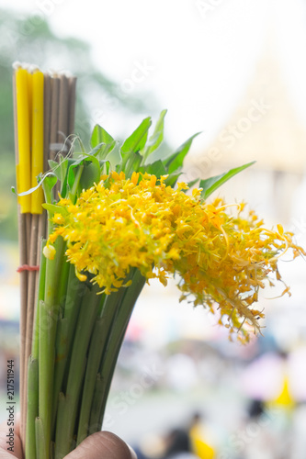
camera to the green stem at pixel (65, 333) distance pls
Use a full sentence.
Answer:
The estimated depth of the green stem at pixel (65, 333) from the camera is 43.0 centimeters.
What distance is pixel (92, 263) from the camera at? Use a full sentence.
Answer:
The z-distance from the camera to pixel (92, 263) is 37.6 centimeters.
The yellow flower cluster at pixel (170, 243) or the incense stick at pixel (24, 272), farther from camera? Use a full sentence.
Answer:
Seen from the camera, of the yellow flower cluster at pixel (170, 243) and the incense stick at pixel (24, 272) the further one is the incense stick.
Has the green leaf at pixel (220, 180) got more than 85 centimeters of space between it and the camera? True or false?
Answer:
false
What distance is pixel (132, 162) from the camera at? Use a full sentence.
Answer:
The estimated depth of pixel (132, 162) from the camera is 44.4 centimeters.
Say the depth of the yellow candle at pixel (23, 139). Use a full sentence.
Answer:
The camera is separated from the yellow candle at pixel (23, 139) by 46.9 centimeters.
